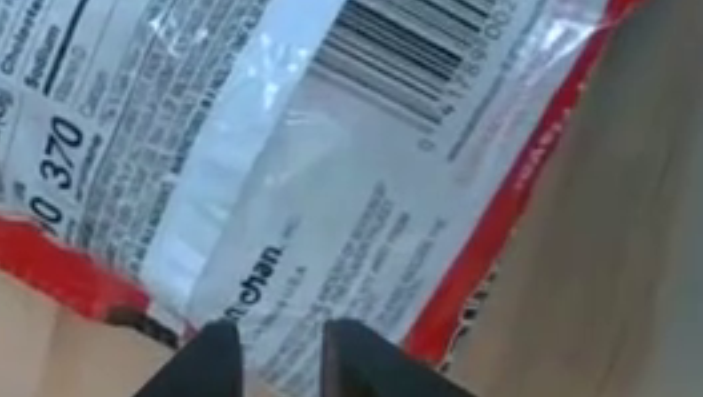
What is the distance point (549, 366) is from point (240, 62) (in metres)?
0.098

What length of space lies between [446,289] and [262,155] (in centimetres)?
4.2

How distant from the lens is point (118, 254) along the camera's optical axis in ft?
0.439

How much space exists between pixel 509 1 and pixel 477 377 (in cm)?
7.9

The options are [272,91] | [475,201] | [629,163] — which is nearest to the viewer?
[272,91]

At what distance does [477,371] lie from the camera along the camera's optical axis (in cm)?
18.0

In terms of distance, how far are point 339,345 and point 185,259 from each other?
4.3 centimetres

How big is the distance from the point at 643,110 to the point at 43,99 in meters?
0.114

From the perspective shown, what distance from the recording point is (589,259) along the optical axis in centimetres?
18.0

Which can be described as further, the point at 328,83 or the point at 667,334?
the point at 667,334

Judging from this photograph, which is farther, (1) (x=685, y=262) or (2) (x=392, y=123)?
(1) (x=685, y=262)

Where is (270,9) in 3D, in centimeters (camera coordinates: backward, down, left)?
(-12.2, -2.7, 1.2)

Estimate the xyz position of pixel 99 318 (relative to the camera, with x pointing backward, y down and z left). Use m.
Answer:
(-0.151, 0.022, 0.046)

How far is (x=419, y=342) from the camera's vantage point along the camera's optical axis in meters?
0.150

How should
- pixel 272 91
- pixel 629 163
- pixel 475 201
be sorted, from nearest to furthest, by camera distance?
pixel 272 91 < pixel 475 201 < pixel 629 163

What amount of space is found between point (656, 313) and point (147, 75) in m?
0.117

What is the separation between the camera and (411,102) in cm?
13.4

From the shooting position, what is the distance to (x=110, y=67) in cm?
11.9

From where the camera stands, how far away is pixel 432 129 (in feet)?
0.448

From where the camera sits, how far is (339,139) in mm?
131

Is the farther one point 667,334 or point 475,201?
point 667,334

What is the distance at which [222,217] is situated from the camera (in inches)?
5.11

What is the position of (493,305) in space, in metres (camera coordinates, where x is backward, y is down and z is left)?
(-0.179, 0.021, -0.028)
